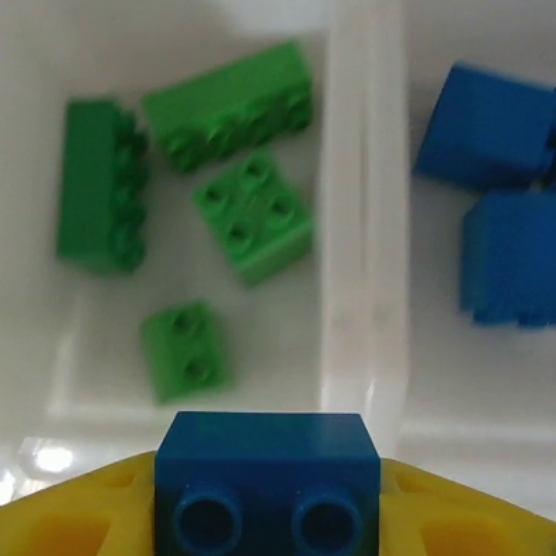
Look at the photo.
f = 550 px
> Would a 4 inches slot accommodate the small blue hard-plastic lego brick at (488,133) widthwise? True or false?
True
